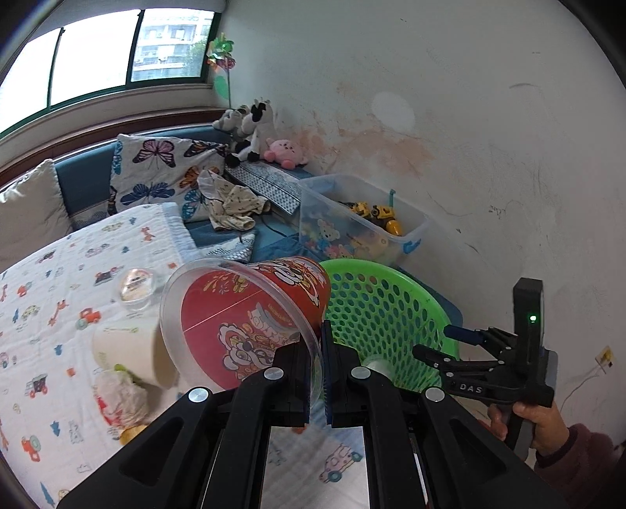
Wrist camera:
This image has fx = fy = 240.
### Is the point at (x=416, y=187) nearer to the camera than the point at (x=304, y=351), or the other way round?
the point at (x=304, y=351)

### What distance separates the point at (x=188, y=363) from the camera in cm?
about 13.2 centimeters

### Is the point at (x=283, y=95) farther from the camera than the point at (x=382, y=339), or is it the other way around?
the point at (x=283, y=95)

